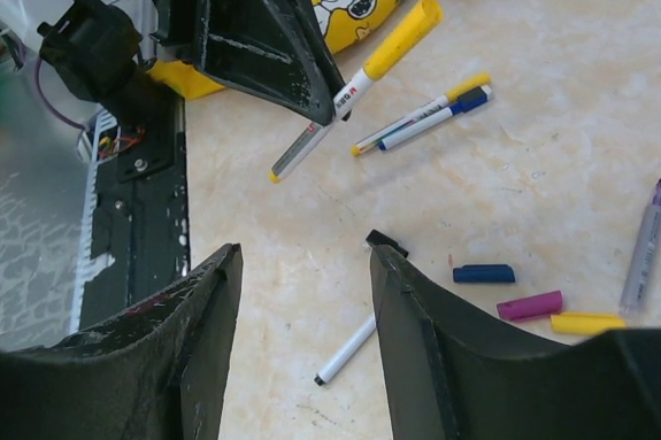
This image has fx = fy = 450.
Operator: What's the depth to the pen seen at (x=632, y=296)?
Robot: 28.0 cm
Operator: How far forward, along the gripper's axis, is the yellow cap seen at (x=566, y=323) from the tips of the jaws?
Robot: 3.8 cm
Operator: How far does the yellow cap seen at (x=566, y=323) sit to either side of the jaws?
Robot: 16.2 cm to the right
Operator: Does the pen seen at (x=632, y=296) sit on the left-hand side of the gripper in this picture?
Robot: no
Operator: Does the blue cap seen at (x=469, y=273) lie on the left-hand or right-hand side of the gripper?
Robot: right
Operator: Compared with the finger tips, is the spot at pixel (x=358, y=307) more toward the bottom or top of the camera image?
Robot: bottom
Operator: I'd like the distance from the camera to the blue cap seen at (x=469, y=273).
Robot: 32.2 cm
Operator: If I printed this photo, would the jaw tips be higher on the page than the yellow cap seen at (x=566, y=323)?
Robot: yes
